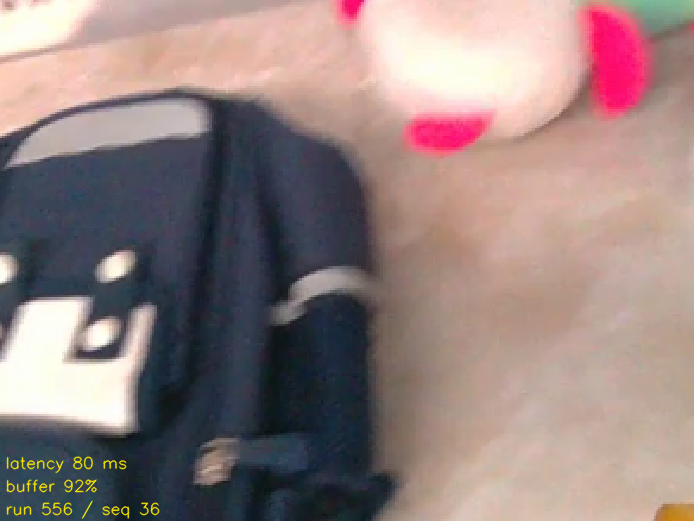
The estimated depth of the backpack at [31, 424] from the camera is 28.8 cm.
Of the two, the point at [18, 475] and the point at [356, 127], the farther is the point at [356, 127].
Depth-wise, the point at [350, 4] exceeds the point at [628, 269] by 8.0 cm.
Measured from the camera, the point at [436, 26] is 36.2 cm away.
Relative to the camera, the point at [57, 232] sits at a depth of 35.2 cm.
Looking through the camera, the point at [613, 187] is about 37.6 cm away.
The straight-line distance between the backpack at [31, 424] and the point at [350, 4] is 27.9 cm.
